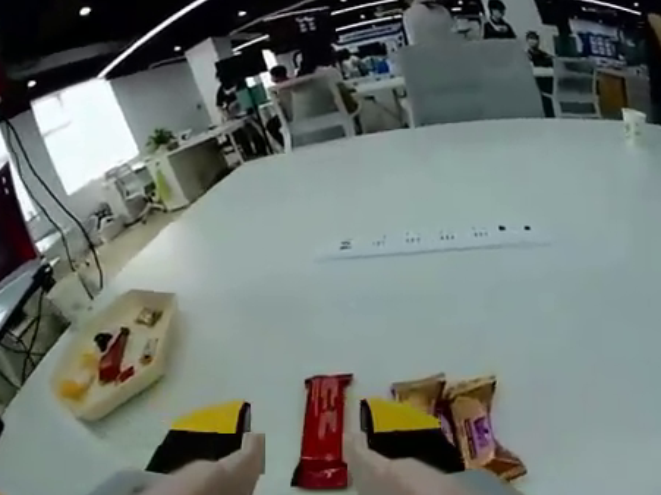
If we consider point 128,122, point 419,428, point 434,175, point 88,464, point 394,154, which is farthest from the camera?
point 128,122

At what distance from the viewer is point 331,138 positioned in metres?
1.97

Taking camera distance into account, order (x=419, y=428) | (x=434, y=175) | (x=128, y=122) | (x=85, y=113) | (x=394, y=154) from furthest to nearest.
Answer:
(x=128, y=122)
(x=85, y=113)
(x=394, y=154)
(x=434, y=175)
(x=419, y=428)

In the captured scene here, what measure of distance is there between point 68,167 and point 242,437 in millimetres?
5170

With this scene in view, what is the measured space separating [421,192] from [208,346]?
0.37 m

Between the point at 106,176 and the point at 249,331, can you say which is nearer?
the point at 249,331

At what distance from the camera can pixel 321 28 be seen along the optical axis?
2.18 metres

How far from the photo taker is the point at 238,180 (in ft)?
2.75

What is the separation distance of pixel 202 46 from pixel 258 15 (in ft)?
4.11

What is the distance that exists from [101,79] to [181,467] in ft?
19.93

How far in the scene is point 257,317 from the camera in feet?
1.05

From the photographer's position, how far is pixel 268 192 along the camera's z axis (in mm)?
661

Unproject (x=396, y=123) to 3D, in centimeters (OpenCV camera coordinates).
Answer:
(55.7, -102.3, 238.4)

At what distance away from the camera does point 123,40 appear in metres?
2.96

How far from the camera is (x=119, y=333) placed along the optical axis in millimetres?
311

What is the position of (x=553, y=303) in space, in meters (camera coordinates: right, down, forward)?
(0.200, 0.048, 0.221)

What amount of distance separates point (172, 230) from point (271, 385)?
547 mm

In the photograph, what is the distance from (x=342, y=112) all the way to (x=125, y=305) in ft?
5.91

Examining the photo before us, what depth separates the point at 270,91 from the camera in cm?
184.3

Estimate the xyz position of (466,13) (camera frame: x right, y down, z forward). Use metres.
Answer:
(2.720, -4.478, 4.253)

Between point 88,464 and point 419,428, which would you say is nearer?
point 419,428

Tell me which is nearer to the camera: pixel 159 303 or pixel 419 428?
pixel 419 428

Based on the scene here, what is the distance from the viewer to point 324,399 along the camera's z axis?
20.2cm
